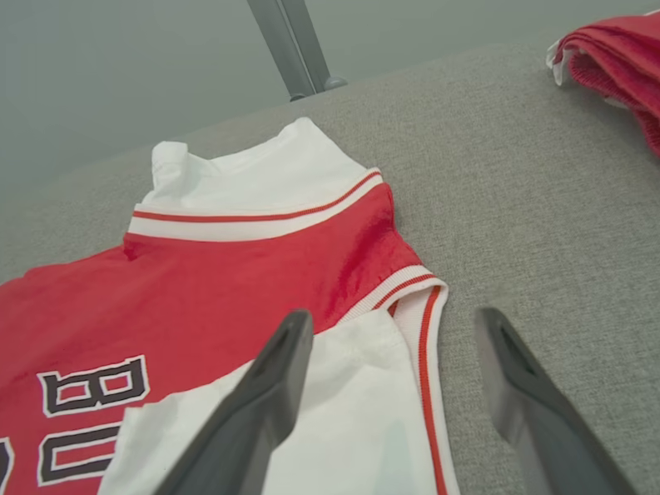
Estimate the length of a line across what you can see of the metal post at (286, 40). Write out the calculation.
Physical size ≈ 6.9 cm
Opposite edges: (268, 48), (314, 28)
Size in the image = √((314 - 268)² + (48 - 28)²) = 50 px
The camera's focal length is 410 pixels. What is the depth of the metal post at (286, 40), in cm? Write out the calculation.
Distance from the camera = focal length × physical size / size in the image = 410 × 6.9 / 50 = 56.6 cm
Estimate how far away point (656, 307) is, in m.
0.160
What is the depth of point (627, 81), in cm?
19.4
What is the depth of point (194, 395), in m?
0.177
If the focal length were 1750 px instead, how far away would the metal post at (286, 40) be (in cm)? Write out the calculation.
Distance from the camera = focal length × physical size / size in the image = 1750 × 6.9 / 50 = 241.5 cm
